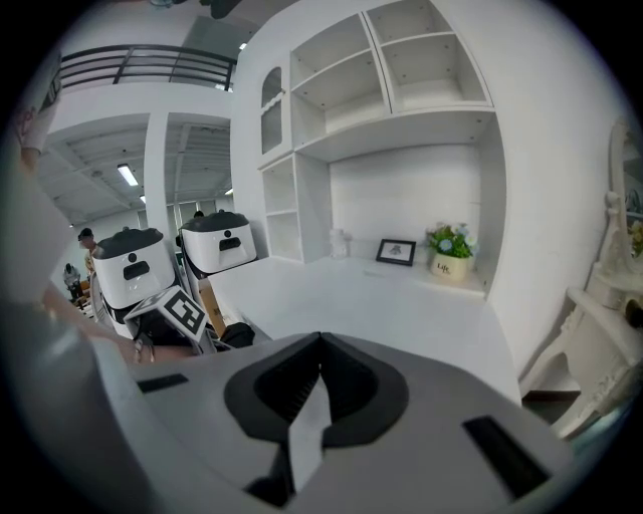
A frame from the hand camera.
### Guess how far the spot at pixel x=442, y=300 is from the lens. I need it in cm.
around 33.0 centimetres

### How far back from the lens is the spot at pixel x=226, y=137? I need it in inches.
around 76.4 inches

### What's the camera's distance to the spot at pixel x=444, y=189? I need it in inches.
around 18.2 inches

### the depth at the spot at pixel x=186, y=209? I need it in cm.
around 442.2 centimetres

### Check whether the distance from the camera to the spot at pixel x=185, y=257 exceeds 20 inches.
yes

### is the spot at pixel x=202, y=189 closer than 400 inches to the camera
yes

